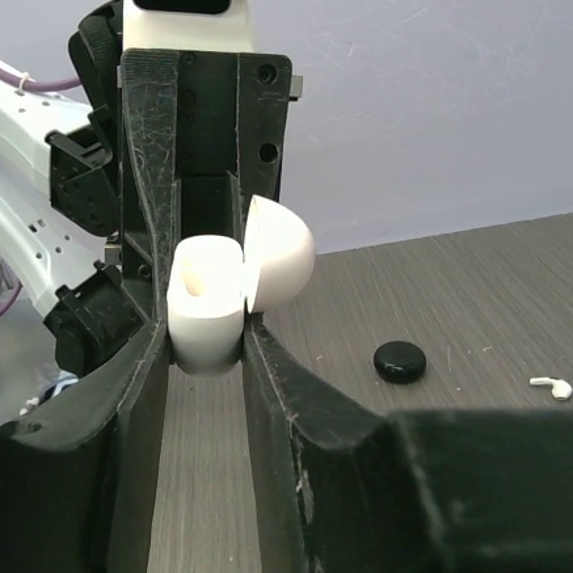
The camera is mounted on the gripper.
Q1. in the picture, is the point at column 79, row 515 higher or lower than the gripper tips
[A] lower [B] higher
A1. A

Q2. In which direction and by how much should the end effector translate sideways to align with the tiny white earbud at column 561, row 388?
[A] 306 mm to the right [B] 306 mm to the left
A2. A

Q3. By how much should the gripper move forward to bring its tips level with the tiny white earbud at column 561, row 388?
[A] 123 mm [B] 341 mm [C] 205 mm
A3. A

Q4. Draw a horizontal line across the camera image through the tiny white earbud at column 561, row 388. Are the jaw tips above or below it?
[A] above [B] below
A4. A

